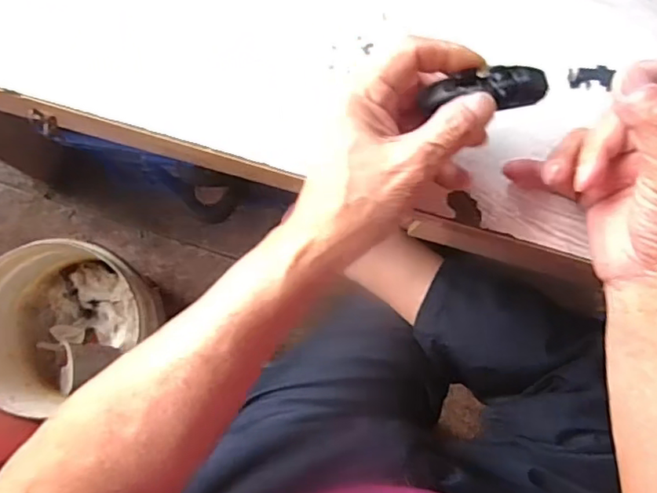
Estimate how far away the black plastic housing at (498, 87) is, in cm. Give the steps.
Opposite edges: (418, 96), (549, 85)
True span ≈ 7.3 cm
Apparent span = √((549 - 418)² + (96 - 85)²) = 131 px
Focal length ≈ 560 px
Depth = focal length × true span / apparent span = 560 × 7.3 / 131 = 31.2 cm
